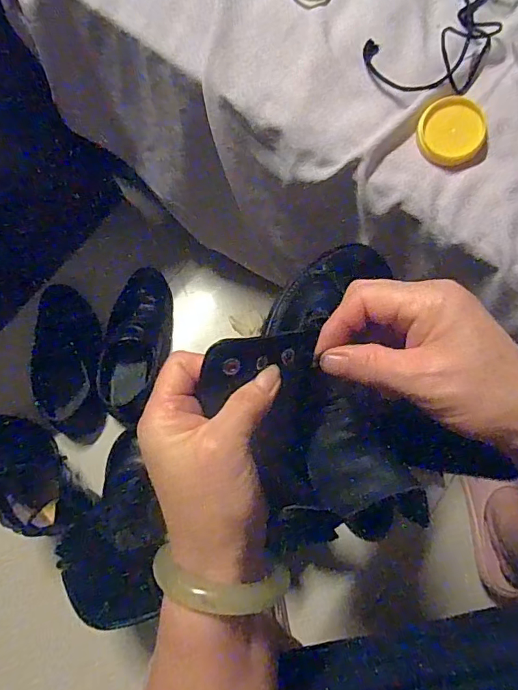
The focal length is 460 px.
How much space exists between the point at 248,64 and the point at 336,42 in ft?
0.274

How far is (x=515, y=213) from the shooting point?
1.226 ft

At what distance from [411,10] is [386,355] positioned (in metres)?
0.373

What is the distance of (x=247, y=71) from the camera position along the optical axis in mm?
424

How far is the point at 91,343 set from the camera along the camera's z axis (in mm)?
826

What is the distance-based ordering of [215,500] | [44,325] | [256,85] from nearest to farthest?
[215,500] < [256,85] < [44,325]

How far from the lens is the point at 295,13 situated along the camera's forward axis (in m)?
0.411

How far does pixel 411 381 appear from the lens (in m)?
0.220

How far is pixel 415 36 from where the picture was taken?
1.326 feet

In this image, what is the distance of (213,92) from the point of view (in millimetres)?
440

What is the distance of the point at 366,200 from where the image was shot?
0.417m

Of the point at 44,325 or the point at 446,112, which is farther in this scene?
the point at 44,325

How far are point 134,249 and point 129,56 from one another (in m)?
0.375

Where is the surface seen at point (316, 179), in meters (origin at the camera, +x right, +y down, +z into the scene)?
(0.055, -0.159, 0.435)

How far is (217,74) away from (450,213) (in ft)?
0.840

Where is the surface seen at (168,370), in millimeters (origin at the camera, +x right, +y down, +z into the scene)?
(-50, 13, 262)

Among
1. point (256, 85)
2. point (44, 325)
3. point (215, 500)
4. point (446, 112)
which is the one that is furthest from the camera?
point (44, 325)

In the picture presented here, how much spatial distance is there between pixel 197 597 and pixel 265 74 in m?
0.421

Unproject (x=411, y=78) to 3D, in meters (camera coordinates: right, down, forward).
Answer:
(0.136, -0.238, 0.395)

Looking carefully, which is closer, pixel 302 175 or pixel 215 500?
pixel 215 500

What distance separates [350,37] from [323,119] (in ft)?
0.265

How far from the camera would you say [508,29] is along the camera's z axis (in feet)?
1.286

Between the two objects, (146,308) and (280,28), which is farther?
(146,308)
